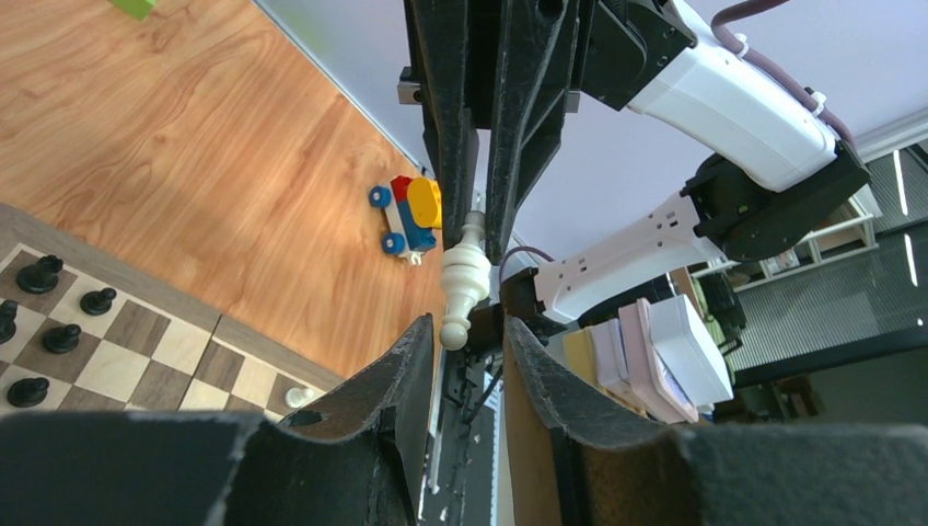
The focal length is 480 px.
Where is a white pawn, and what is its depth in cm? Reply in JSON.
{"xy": [465, 263], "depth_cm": 14.5}
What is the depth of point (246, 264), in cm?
42.2
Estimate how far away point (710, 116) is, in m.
0.320
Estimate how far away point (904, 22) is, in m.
0.596
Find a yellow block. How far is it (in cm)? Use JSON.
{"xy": [424, 194], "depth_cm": 58.3}
